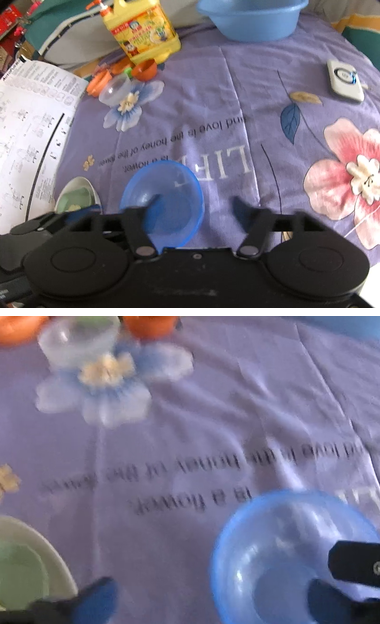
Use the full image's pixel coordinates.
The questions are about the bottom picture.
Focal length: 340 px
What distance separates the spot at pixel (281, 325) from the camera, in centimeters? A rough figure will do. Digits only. 40
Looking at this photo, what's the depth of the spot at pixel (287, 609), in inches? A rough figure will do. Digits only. 6
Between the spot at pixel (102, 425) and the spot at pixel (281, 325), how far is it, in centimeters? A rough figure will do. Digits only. 27
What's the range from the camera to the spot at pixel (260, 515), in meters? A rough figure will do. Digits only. 0.18
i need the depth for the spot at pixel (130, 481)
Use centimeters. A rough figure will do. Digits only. 25
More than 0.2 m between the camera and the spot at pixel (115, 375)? Yep.
